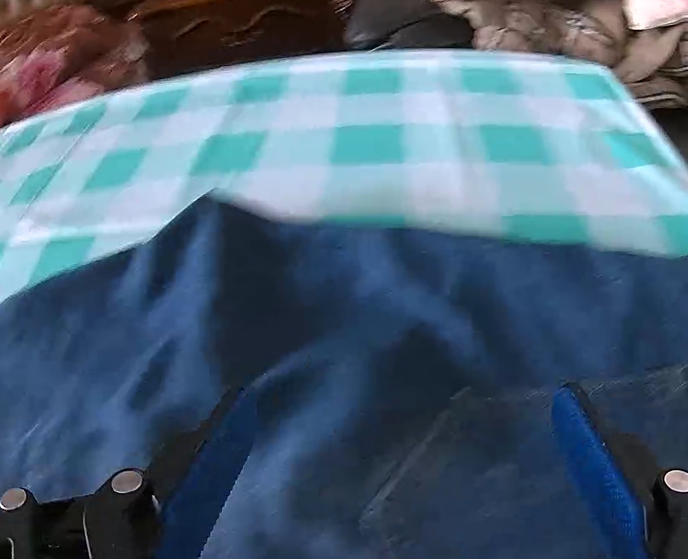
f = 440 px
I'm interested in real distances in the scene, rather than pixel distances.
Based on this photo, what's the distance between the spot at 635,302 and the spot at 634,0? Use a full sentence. Between the spot at 635,302 and the spot at 634,0, the distance is 638 mm.
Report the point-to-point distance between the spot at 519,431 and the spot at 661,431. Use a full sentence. The distance from the spot at 519,431 to the spot at 661,431 is 63 mm.
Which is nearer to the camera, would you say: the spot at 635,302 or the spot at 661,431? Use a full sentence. Of the spot at 661,431 and the spot at 635,302, the one nearer the lens is the spot at 661,431.
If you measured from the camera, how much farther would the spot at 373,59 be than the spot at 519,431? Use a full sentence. Depth-wise, the spot at 373,59 exceeds the spot at 519,431 by 262 mm.
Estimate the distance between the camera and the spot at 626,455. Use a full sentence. The camera is separated from the spot at 626,455 by 72 mm.
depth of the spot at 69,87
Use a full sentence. The spot at 69,87 lies at roughly 852 mm from the camera.
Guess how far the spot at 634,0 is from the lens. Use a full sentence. From the lens, the spot at 634,0 is about 482 mm away.
